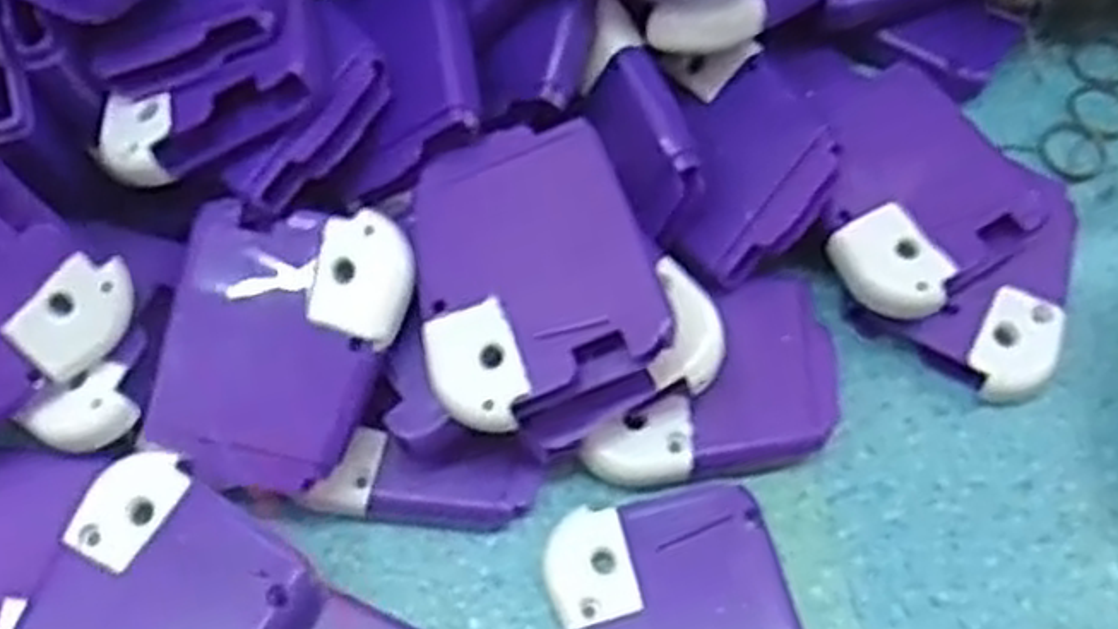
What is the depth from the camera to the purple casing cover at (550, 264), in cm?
26.0
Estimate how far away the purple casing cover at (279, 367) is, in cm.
26.3
